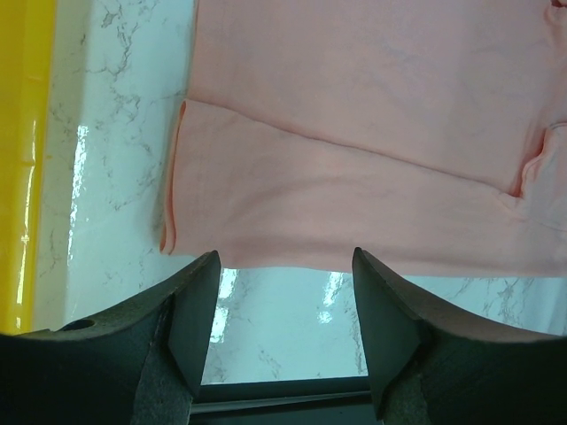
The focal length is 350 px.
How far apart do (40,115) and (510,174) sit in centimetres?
48.0

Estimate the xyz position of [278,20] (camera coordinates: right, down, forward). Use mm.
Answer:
(-8, -154, 275)

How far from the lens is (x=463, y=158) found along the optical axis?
38.5cm

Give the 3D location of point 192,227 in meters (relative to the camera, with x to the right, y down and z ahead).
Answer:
(-0.077, 0.011, 0.281)

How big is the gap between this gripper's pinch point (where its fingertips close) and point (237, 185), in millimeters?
151

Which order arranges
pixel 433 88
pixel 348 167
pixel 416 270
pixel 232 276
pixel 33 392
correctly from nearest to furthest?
pixel 33 392 < pixel 232 276 < pixel 348 167 < pixel 433 88 < pixel 416 270

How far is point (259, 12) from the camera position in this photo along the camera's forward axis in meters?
0.268

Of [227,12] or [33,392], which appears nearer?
[33,392]

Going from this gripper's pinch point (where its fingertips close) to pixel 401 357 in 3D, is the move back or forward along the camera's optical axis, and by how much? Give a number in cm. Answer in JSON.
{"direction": "back", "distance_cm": 6.6}

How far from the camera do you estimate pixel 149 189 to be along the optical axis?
0.261 m

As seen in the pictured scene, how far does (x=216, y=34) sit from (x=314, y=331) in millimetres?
283

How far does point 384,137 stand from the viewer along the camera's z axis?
33.8 cm

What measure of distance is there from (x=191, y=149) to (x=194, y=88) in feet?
0.147

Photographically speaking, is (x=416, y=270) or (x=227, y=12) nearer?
(x=227, y=12)

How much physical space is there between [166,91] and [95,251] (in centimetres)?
12.9

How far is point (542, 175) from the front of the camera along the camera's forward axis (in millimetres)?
450

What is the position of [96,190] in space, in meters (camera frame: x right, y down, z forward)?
(-0.138, -0.017, 0.247)

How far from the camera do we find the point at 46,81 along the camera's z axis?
22.0cm

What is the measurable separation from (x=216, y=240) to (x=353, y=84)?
0.184m

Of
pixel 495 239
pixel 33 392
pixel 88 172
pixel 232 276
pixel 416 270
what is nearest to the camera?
pixel 33 392

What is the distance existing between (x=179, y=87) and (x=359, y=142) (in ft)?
0.546

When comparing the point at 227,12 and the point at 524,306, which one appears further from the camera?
the point at 524,306

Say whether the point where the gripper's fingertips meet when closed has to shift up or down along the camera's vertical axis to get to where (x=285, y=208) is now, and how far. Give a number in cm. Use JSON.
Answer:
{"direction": "up", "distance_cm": 2.3}

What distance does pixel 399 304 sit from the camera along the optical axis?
8.7cm

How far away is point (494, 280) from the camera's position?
0.456 meters

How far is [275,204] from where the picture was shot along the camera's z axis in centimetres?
30.6

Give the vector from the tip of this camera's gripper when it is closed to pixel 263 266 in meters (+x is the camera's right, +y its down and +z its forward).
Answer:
(-0.021, 0.028, 0.165)
